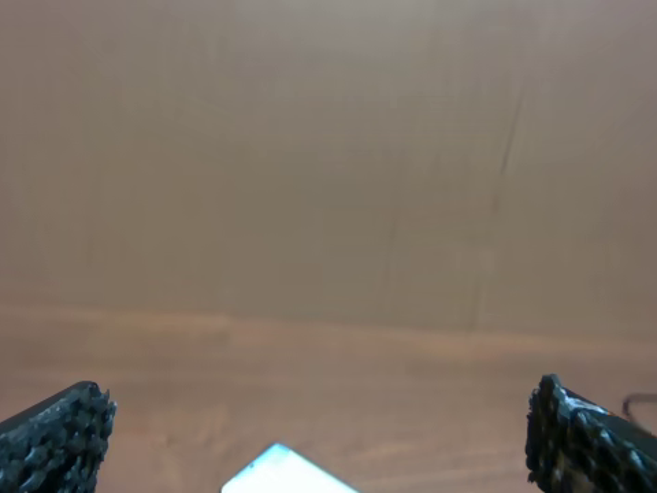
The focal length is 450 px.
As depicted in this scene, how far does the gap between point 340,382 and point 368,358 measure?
7.1 centimetres

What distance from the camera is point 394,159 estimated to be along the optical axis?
61.2cm

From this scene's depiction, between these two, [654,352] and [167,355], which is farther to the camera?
[654,352]

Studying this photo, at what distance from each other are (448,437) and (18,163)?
62.0cm

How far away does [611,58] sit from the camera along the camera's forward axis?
600mm

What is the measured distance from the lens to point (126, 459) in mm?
378

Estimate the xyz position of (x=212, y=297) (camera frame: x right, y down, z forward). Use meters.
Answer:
(-0.169, 0.075, 0.645)

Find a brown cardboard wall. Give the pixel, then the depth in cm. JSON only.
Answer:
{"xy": [323, 151], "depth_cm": 60.1}

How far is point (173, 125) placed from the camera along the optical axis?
22.64 inches

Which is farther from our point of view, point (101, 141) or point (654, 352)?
point (654, 352)

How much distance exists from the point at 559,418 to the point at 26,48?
2.204 ft

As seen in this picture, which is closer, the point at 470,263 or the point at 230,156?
the point at 230,156

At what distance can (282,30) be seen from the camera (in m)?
0.554

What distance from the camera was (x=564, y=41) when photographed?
0.588 m

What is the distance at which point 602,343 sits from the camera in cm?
69.4

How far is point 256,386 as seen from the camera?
498 millimetres

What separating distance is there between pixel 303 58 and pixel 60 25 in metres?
0.296

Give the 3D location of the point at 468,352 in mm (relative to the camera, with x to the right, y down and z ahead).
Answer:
(195, 148, 621)
